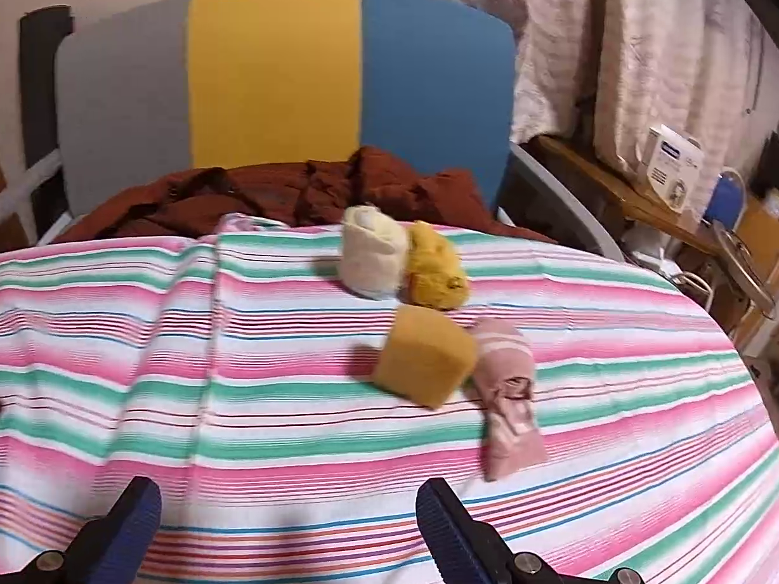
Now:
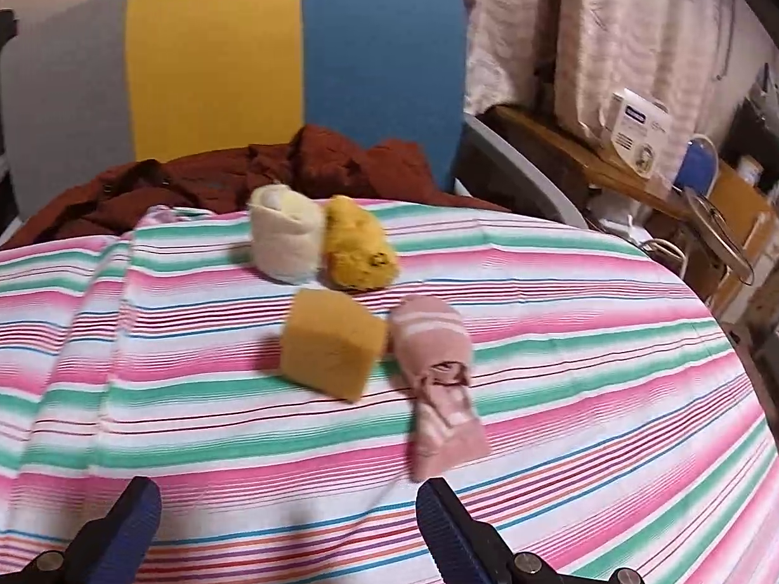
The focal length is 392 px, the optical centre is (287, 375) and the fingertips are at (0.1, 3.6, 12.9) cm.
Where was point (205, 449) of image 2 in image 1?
[304, 445]
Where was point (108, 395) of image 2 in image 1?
[209, 389]
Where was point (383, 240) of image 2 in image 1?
[458, 265]
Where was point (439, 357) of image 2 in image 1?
[510, 373]
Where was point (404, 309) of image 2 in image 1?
[478, 329]
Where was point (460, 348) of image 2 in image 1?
[526, 366]
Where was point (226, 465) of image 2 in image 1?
[323, 460]
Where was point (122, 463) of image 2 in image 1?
[223, 455]
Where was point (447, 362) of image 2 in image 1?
[517, 377]
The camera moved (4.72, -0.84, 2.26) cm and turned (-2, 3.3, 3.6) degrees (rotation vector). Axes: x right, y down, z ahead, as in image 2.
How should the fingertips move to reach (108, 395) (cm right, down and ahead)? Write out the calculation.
Same point in image 1: (209, 389)
Lens distortion: too large to triangulate
Estimated depth: about 23.4 cm
Right of the camera: about -11.5 cm
Down from the camera: about 1.3 cm
From the fingertips = (right, down, depth) - fingertips = (-11.5, 1.3, 23.4) - (0.1, 3.6, 12.9) = (-11.6, -2.3, 10.5) cm
Would the fingertips close on that exact spot? no
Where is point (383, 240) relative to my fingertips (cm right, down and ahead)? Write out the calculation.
Same point in image 1: (458, 265)
Lens distortion: too large to triangulate
Estimated depth: about 28.1 cm
Right of the camera: about 7.3 cm
Down from the camera: about -10.3 cm
From the fingertips = (right, down, depth) - fingertips = (7.3, -10.3, 28.1) - (0.1, 3.6, 12.9) = (7.2, -13.9, 15.2) cm
Would the fingertips close on that exact spot? no
